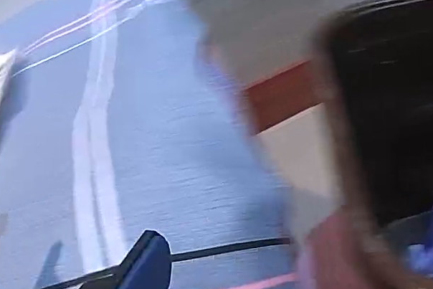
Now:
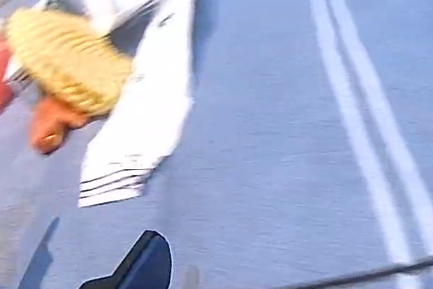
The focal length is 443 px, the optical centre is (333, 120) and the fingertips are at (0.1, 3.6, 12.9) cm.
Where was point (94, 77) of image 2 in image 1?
out of view
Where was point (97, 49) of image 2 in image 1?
out of view
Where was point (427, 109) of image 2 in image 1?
[134, 150]
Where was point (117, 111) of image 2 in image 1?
out of view
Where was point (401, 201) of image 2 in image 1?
[98, 225]
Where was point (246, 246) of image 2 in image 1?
[6, 271]
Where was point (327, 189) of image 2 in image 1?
[55, 222]
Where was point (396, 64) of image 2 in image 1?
[123, 118]
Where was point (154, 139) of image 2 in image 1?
out of view
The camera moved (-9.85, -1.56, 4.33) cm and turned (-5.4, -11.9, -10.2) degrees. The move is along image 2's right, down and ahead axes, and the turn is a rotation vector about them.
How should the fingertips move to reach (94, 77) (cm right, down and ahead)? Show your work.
Same point in image 1: out of view, so can't triangulate
Estimated depth: about 23.7 cm
Right of the camera: about -14.3 cm
Down from the camera: about -2.6 cm
Offset = (right, down, depth) - fingertips = (-14.3, -2.6, 23.7) - (0.1, 3.6, 12.9) = (-14.4, -6.2, 10.8) cm
Between the fingers? no
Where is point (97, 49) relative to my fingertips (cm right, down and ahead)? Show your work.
Same point in image 1: out of view, so can't triangulate
Estimated depth: about 26.8 cm
Right of the camera: about -16.1 cm
Down from the camera: about -4.8 cm
Offset = (right, down, depth) - fingertips = (-16.1, -4.8, 26.8) - (0.1, 3.6, 12.9) = (-16.2, -8.4, 13.9) cm
Between the fingers? no
